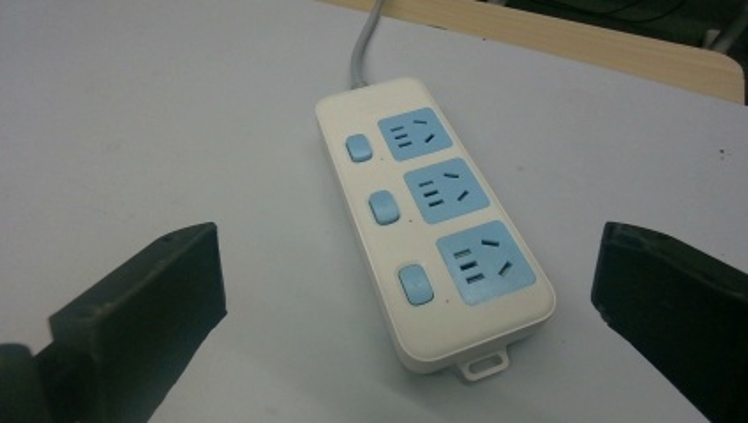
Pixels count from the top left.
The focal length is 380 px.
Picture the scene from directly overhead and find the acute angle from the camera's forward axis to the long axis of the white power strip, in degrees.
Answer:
14°
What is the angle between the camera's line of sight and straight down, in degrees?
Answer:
34°
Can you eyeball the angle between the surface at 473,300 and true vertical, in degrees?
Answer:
87°
